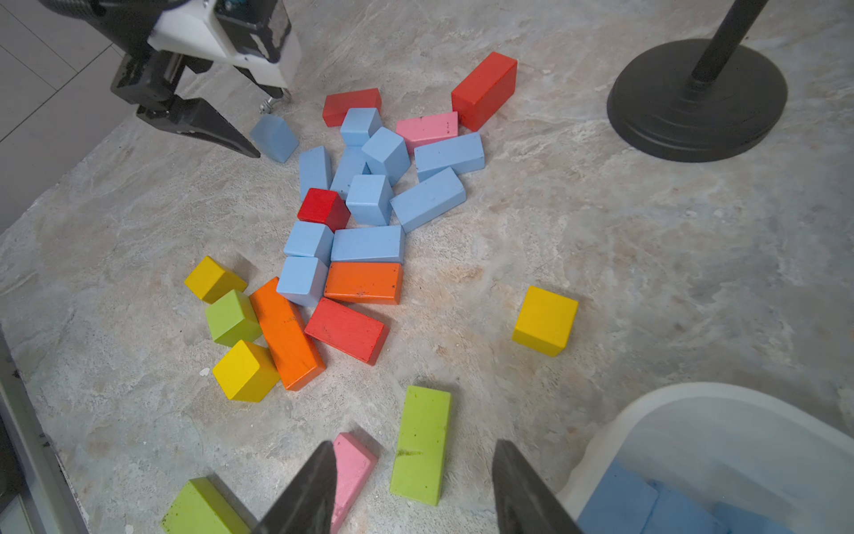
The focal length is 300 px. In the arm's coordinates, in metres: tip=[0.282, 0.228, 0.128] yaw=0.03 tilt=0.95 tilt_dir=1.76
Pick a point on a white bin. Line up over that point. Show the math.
White bin: pixel (693, 393)
Where the gripper would land: (453, 449)
Offset right in the image: about 0.110 m
Offset up in the image: about 0.022 m
Image right, in the arm's axes = (cos(yaw), sin(yaw)) = (cos(0.03), sin(0.03)) = (1.000, 0.030)
Image up, in the arm's axes = (-sin(yaw), cos(yaw)) = (-0.030, 1.000)
Move = offset right * image right + offset up * image up = 0.110 * (1.000, 0.030) + 0.022 * (-0.030, 1.000) = (0.109, 0.025) m
Target = tip + move = (0.282, 0.228) + (0.109, 0.025) = (0.391, 0.253) m
Length of the move = sqrt(0.109^2 + 0.025^2) = 0.112 m
Lined up to begin with (within 0.02 m)? 0.112 >= 0.02, so no
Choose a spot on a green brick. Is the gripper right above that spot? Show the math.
Green brick: pixel (423, 443)
Where the gripper would land: (453, 449)
Offset right in the image: about -0.017 m
Offset up in the image: about 0.003 m
Image right, in the arm's axes = (cos(yaw), sin(yaw)) = (cos(0.03), sin(0.03)) = (1.000, 0.030)
Image up, in the arm's axes = (-sin(yaw), cos(yaw)) = (-0.030, 1.000)
Move = offset right * image right + offset up * image up = -0.017 * (1.000, 0.030) + 0.003 * (-0.030, 1.000) = (-0.017, 0.002) m
Target = tip + move = (0.282, 0.228) + (-0.017, 0.002) = (0.265, 0.230) m
Length of the move = sqrt((-0.017)^2 + 0.002^2) = 0.017 m
Lined up (within 0.02 m)? 0.017 < 0.02, so yes
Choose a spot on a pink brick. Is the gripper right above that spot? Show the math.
Pink brick: pixel (354, 471)
Where the gripper would land: (453, 449)
Offset right in the image: about -0.062 m
Offset up in the image: about -0.012 m
Image right, in the arm's axes = (cos(yaw), sin(yaw)) = (cos(0.03), sin(0.03)) = (1.000, 0.030)
Image up, in the arm's axes = (-sin(yaw), cos(yaw)) = (-0.030, 1.000)
Move = offset right * image right + offset up * image up = -0.062 * (1.000, 0.030) + (-0.012) * (-0.030, 1.000) = (-0.062, -0.014) m
Target = tip + move = (0.282, 0.228) + (-0.062, -0.014) = (0.220, 0.214) m
Length of the move = sqrt((-0.062)^2 + (-0.014)^2) = 0.064 m
Lined up (within 0.02 m)? 0.064 >= 0.02, so no
